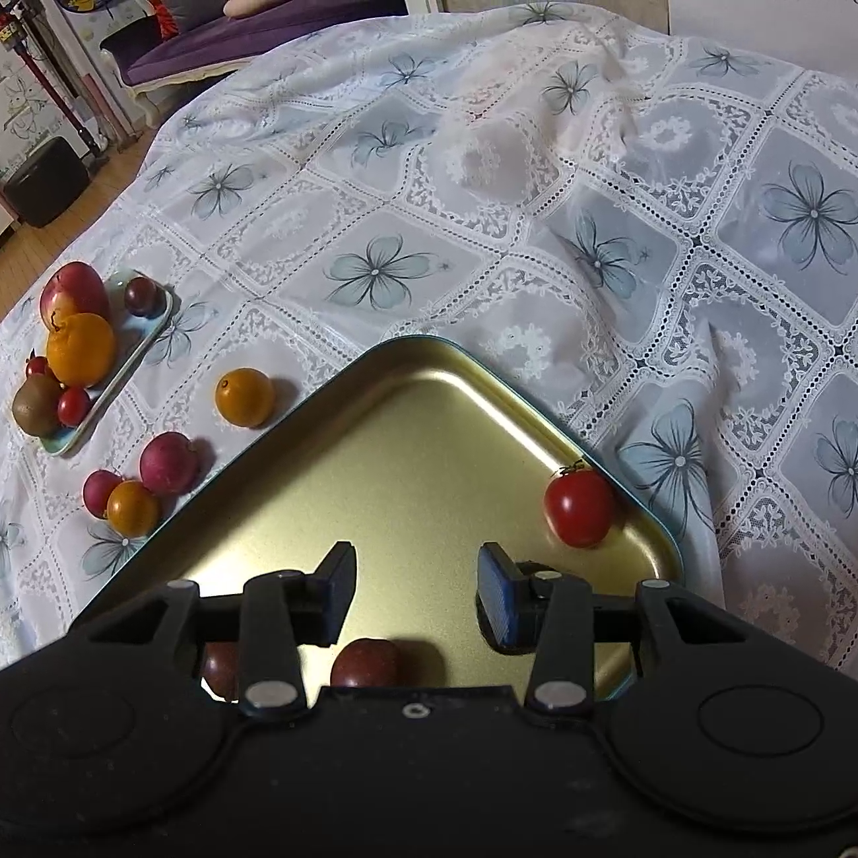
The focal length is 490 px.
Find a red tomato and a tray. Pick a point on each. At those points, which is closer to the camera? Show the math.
Red tomato: pixel (580, 507), depth ≈ 21.5 cm
Tray: pixel (407, 423), depth ≈ 27.6 cm
Compare the depths: 21.5 < 27.6
Closer to the camera: red tomato
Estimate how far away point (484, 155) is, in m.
0.331
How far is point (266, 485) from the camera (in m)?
0.269
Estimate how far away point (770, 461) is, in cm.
24.6
